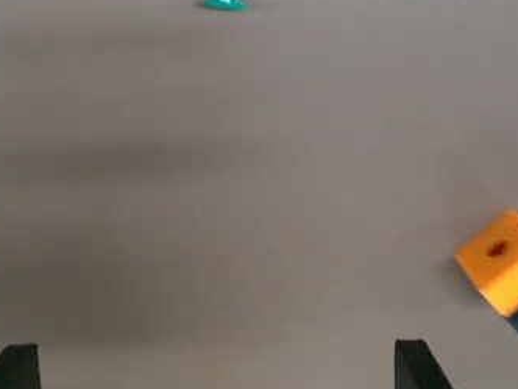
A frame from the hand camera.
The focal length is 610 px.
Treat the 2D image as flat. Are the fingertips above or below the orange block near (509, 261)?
below
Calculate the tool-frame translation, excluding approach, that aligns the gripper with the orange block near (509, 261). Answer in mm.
right 234, down 95
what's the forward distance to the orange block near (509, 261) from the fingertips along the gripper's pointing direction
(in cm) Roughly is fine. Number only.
35
